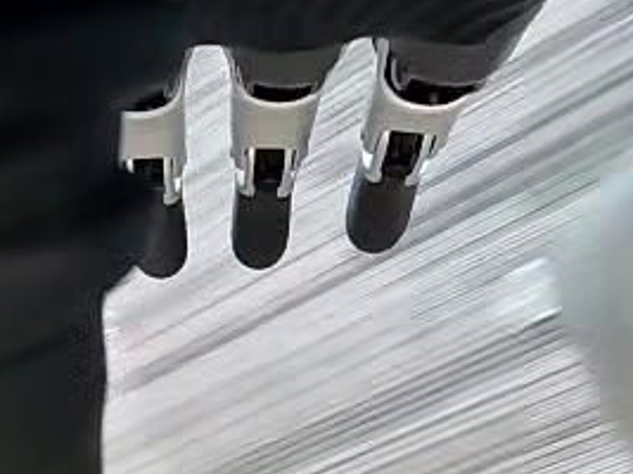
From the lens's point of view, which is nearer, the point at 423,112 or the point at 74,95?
the point at 74,95

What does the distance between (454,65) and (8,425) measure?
10.1cm

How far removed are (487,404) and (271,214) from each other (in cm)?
42.5

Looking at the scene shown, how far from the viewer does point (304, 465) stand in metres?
0.59

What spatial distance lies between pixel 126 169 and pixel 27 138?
0.01m

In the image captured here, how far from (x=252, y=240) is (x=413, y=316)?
1.339ft

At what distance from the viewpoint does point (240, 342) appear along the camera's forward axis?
0.62 m

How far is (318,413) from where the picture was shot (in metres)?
0.60

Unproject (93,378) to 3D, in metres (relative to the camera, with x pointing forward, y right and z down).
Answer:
(0.065, -0.021, 0.013)

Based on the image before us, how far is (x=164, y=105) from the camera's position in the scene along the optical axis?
0.12 meters

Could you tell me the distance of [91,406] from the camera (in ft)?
0.21

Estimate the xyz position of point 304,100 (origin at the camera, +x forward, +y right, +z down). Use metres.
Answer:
(0.153, -0.003, -0.028)

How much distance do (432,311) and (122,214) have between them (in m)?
0.55

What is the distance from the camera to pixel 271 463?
1.967 ft

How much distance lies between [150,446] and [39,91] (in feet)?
2.07

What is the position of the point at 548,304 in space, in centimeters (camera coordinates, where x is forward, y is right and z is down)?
(57.0, 17.3, 5.3)

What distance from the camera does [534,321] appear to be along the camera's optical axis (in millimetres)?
570

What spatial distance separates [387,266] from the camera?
600 millimetres

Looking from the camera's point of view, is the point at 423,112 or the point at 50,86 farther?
the point at 423,112

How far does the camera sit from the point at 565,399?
557mm
